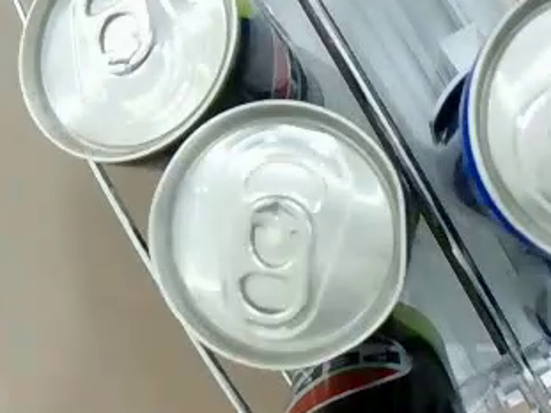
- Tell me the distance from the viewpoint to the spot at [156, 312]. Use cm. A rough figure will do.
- 27 cm
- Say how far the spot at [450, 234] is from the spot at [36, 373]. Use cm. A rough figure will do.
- 20 cm
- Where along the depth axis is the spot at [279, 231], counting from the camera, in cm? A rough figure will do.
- 12 cm
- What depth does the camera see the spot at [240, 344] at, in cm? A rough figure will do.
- 13 cm
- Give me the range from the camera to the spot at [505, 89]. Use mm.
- 99 mm
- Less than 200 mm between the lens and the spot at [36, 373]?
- no
